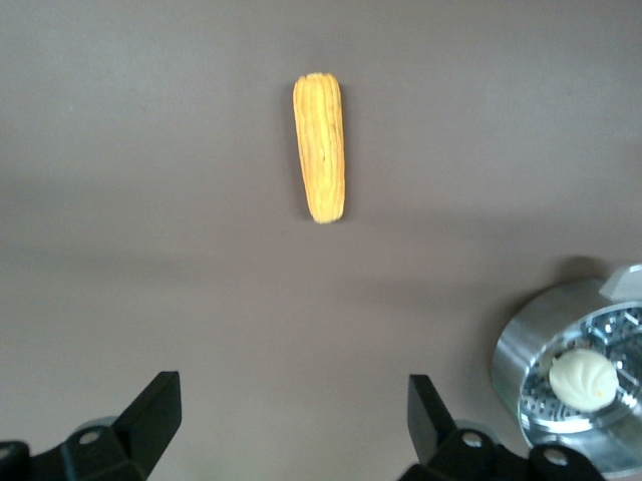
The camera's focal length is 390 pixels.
**Question:** How far is the corn displaced vertically from the end effector's aim, in the end effector frame in centimetres?
**Answer:** Up: 12.9 cm

**Question:** how far in front of the tool tip is the corn, along the approach
(in centimetres)
**Answer:** 25.8 cm

**Question:** Is the steel steamer bowl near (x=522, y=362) on the gripper's right or left side?
**Answer:** Right

**Question:** What depth does the camera see the steel steamer bowl at in centimetres?
**Answer:** 45.6 cm

**Question:** Determine whether the corn is positioned to the right of the gripper in the frame. (yes/no)
**Answer:** Yes

